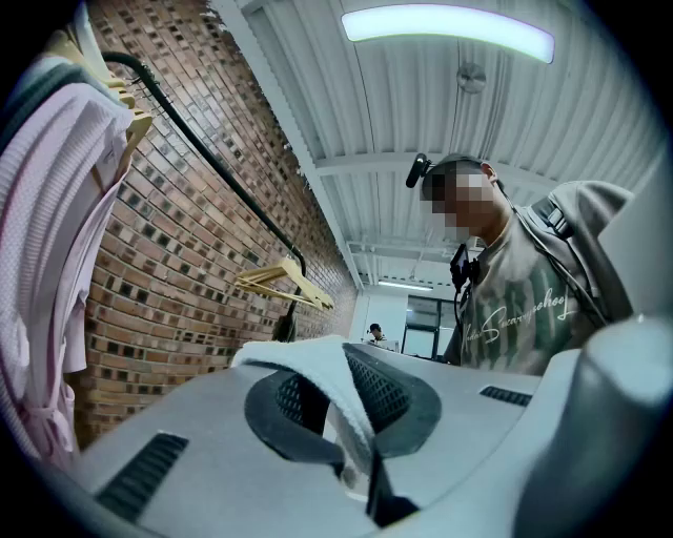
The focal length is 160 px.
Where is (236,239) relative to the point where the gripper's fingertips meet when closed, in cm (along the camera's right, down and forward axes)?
(-57.1, -21.6, 70.9)

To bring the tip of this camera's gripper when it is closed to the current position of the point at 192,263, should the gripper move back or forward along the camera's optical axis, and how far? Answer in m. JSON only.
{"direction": "forward", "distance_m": 0.488}

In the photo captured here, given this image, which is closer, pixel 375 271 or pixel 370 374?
pixel 370 374

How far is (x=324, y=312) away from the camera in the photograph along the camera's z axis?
7.249ft

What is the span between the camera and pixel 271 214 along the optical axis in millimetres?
1063

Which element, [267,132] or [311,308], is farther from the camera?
[311,308]

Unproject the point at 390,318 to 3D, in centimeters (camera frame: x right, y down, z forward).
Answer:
(133.6, 122.9, 356.0)

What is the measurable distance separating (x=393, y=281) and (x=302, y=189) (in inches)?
120.63

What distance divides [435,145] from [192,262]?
6.741 ft

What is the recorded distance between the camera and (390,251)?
104.86 inches

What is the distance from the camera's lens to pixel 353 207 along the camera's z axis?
2232 millimetres

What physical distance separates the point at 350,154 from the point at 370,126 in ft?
1.24

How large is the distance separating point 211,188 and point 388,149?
62.29 inches

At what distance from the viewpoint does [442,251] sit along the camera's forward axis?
2.02 meters

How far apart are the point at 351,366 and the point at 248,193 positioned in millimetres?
1050

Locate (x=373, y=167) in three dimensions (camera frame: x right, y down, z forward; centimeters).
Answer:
(39.0, -99.0, 139.7)

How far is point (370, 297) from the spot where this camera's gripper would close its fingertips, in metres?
3.96

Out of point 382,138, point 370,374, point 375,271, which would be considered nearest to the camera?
point 370,374

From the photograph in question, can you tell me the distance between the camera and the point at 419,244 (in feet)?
8.18

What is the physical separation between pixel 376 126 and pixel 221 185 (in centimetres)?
140.0

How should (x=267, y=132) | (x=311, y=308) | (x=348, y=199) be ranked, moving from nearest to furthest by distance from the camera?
(x=267, y=132)
(x=311, y=308)
(x=348, y=199)

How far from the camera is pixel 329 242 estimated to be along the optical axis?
210.1 centimetres

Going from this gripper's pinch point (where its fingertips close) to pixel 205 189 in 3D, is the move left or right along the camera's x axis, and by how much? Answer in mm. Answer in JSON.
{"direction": "left", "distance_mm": 629}

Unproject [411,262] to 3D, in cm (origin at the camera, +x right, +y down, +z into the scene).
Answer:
(158.7, -10.7, 307.2)

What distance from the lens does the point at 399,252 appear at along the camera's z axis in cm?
264.3

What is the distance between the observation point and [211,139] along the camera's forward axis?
539 millimetres

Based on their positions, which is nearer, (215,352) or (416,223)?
(215,352)
